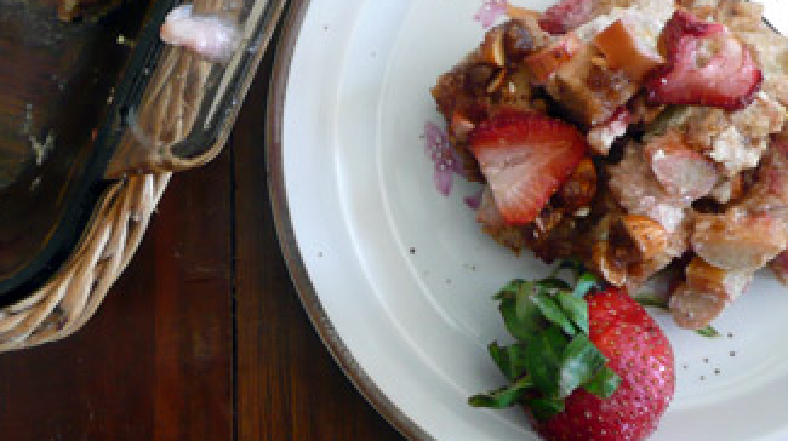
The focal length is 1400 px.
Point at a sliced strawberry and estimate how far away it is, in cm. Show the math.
Position in the image: (524, 161)
Edge pixels: (493, 197), (561, 122)
Size in pixels = sqrt((561 - 493)^2 + (197 - 122)^2) = 101 px
Real size ≈ 2.3 cm
Distance = focal length * real size / size in pixels = 1400 * 2.3 / 101 = 31.9 cm
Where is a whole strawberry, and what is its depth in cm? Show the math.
Position in the image: (583, 364)
Edge pixels: (498, 294), (655, 427)
Size in pixels = sqrt((655 - 498)^2 + (427 - 294)^2) = 206 px
Real size ≈ 4.6 cm
Distance = focal length * real size / size in pixels = 1400 * 4.6 / 206 = 31.3 cm
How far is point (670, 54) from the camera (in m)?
0.31
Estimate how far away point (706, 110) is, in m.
0.31
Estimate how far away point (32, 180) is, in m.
0.34
